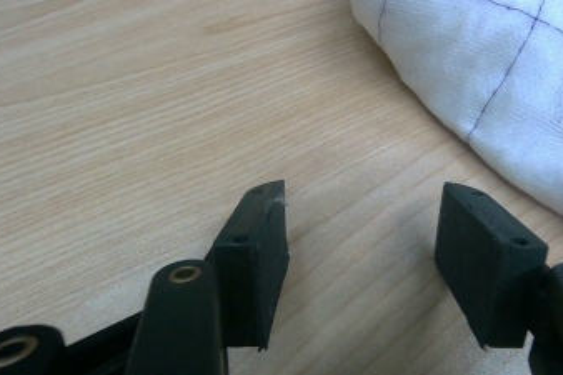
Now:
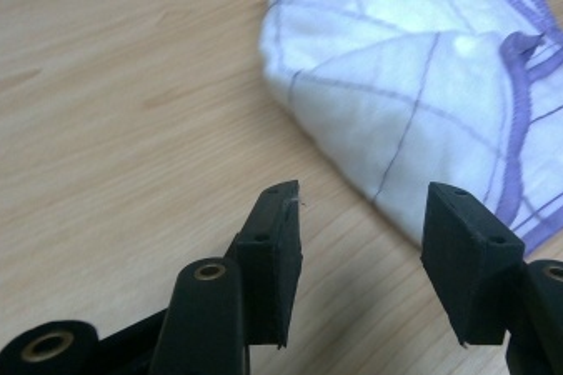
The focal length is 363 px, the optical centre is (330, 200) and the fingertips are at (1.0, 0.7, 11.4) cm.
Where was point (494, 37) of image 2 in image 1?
out of view
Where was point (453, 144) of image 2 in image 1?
out of view
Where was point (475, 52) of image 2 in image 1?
out of view
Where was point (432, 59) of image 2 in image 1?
out of view
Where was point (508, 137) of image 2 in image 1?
out of view
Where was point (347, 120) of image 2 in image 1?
[449, 37]
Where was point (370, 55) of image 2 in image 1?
out of view
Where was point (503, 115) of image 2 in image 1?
out of view
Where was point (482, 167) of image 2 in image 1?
out of view
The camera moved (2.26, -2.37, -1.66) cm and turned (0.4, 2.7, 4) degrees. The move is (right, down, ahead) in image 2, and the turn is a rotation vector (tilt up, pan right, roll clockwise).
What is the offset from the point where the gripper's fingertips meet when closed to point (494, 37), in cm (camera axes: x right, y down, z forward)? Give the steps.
Same point in image 1: out of view, so can't triangulate
Estimated depth ≈ 15.4 cm
Right of the camera = (x − centre x) × depth / focal length = (494 − 330) × 15.4 / 363 = 7.0 cm
Down from the camera = (y − centre y) × depth / focal length = (37 − 200) × 15.4 / 363 = -6.9 cm
Offset = (right, down, depth) − fingertips = (7.0, -6.9, 15.4) − (1.0, 0.7, 11.4) = (6.0, -7.6, 4.0) cm
Between the fingers? no
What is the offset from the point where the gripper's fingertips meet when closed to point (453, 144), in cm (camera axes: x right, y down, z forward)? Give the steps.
Same point in image 1: out of view, so can't triangulate
Estimated depth ≈ 12.9 cm
Right of the camera = (x − centre x) × depth / focal length = (453 − 330) × 12.9 / 363 = 4.4 cm
Down from the camera = (y − centre y) × depth / focal length = (144 − 200) × 12.9 / 363 = -2.0 cm
Offset = (right, down, depth) − fingertips = (4.4, -2.0, 12.9) − (1.0, 0.7, 11.4) = (3.4, -2.7, 1.5) cm
Between the fingers? no
